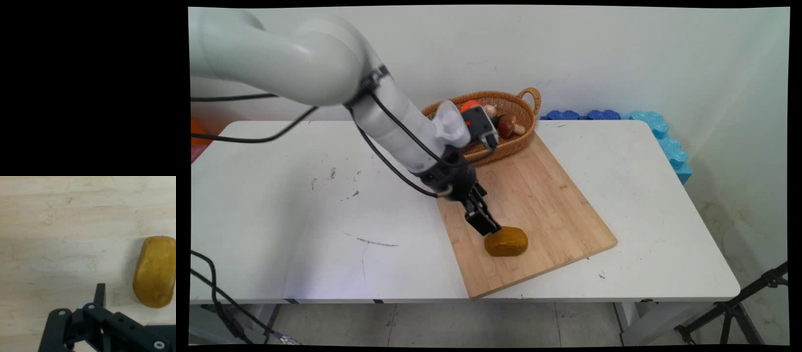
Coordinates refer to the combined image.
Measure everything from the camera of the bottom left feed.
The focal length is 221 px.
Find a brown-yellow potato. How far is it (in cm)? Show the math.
Position in the image: (157, 271)
Edges: (148, 306), (165, 236)
Span in the image = √((165 - 148)² + (306 - 236)²) = 72 px
True span ≈ 8.4 cm
Depth = focal length · true span / span in the image = 221 · 8.4 / 72 = 25.8 cm
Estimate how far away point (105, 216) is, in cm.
29.4
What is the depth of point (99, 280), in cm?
27.6
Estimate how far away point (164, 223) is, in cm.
29.4
